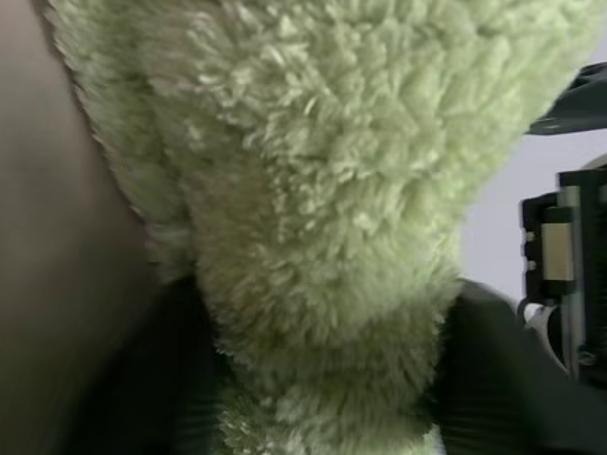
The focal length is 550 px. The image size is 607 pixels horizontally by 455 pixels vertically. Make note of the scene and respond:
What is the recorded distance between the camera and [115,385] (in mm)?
65

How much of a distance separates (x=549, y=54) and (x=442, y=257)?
2.8cm

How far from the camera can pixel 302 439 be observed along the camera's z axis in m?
0.080

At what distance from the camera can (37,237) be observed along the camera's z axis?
72mm

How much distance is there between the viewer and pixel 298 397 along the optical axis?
7.7 cm

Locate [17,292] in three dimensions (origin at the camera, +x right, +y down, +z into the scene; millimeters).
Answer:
(-39, 9, 70)

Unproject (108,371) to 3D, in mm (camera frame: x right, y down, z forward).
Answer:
(-25, 19, 68)

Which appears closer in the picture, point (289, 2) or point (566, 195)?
point (289, 2)

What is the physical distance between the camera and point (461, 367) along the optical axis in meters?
0.074

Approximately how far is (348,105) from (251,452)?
5.6 centimetres

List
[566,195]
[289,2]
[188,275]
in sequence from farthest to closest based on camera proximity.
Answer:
[566,195] → [188,275] → [289,2]

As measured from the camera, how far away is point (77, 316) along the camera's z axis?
7.5 cm

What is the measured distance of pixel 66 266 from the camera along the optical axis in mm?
75

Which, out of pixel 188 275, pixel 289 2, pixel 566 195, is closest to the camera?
pixel 289 2

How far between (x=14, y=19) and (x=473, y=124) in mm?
59

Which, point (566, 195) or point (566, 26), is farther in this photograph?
point (566, 195)

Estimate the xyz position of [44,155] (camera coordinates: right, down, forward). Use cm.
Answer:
(-3.5, -1.0, 7.2)

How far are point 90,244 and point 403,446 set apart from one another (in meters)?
0.056

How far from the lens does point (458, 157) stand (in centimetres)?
6.9

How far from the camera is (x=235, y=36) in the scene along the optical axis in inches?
2.41

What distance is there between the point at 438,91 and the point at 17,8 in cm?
5.4
